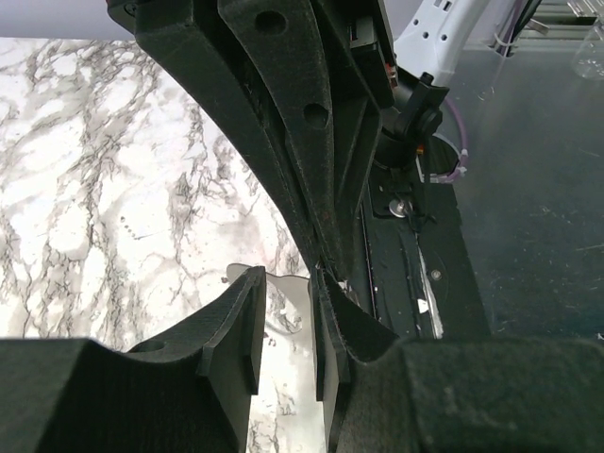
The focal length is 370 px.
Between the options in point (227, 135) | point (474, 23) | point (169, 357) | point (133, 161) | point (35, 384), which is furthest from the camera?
point (133, 161)

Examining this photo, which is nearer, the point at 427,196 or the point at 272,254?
the point at 272,254

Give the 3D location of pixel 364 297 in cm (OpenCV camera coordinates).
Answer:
(6.8, 7.6, 42.5)

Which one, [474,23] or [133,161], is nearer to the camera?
[474,23]

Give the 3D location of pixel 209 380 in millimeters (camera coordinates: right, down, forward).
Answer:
(-17, 27, 65)

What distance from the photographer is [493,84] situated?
62.5 cm

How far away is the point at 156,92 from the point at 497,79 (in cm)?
57.1

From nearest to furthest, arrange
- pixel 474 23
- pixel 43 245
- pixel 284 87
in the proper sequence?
pixel 284 87, pixel 474 23, pixel 43 245

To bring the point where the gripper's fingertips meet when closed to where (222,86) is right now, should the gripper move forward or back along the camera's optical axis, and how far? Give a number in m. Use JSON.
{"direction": "back", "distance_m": 0.035}

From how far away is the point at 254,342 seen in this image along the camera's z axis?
0.115m

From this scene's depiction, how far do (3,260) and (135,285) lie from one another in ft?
0.527

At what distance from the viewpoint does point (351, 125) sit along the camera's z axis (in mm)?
153

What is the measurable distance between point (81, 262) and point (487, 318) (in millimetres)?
469

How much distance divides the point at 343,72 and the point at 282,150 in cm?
3.5

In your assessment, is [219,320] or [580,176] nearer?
[219,320]

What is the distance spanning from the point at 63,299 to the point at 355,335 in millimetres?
428

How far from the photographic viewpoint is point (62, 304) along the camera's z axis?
0.400 meters

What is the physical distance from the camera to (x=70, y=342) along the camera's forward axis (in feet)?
0.112

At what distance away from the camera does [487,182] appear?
51.4 cm

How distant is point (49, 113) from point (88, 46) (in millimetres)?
167

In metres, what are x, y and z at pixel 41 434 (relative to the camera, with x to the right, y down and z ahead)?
(-0.022, 0.017, 0.030)

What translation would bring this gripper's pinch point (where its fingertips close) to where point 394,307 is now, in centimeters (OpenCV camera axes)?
(10.7, 6.7, 26.9)

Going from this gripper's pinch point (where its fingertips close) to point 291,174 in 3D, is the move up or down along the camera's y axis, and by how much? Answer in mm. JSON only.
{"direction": "up", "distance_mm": 40}

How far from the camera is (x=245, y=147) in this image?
134mm

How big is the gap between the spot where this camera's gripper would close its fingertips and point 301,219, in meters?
0.024

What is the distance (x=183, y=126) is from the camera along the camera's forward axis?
54.2cm

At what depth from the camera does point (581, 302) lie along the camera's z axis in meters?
0.428
